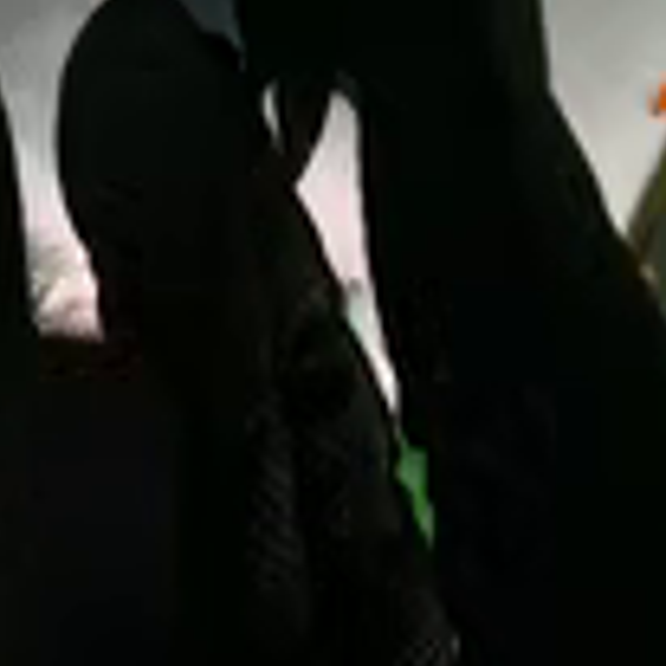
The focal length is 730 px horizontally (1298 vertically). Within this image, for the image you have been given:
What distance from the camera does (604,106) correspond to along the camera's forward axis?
15.1 centimetres

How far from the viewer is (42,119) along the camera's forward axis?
0.126 meters

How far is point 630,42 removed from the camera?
13.3 cm

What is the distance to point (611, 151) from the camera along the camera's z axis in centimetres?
16.8

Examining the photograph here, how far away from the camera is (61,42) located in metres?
0.109

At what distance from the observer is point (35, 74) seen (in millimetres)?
114
